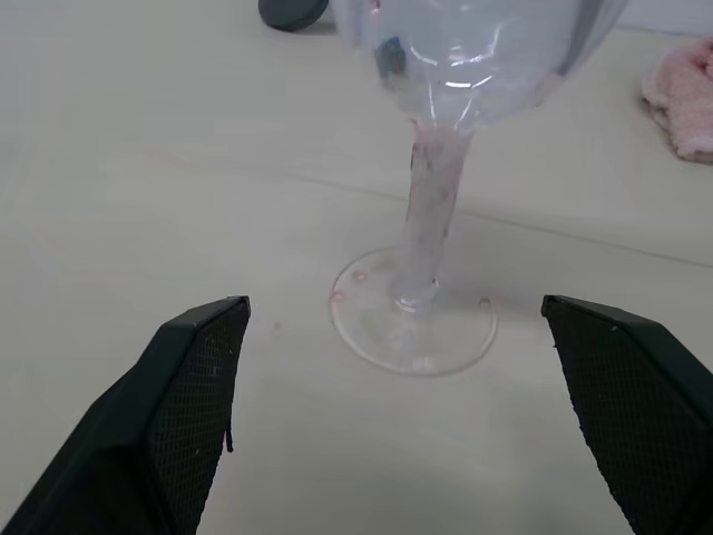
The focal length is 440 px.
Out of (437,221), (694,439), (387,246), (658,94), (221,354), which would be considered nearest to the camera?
(694,439)

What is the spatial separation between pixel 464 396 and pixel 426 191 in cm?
7.3

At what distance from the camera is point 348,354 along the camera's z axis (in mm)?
168

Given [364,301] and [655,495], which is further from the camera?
[364,301]

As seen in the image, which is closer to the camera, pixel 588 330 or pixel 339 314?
pixel 588 330

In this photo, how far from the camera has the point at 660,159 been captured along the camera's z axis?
0.28 meters

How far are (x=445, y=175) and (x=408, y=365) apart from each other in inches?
2.93

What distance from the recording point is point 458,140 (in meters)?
0.12

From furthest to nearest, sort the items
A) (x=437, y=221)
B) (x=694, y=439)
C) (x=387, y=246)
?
(x=387, y=246)
(x=437, y=221)
(x=694, y=439)

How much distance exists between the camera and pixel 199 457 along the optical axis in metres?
0.07

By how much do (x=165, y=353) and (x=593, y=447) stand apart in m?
0.08

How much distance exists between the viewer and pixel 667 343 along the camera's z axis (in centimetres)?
7.0

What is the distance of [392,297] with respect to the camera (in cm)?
18.8

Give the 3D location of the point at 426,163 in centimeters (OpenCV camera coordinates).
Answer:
(2.1, -3.0, 12.3)

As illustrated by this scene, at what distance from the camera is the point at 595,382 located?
80 millimetres

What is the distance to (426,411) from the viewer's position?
14.9 centimetres

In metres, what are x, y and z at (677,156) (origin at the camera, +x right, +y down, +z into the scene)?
(0.214, -0.074, 0.286)

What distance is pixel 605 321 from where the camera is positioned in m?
0.08

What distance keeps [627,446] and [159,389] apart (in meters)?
0.07

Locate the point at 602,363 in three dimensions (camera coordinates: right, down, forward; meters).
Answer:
(0.045, 0.017, 0.078)

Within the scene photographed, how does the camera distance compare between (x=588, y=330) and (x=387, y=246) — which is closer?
(x=588, y=330)

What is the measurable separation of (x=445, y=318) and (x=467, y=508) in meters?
0.09
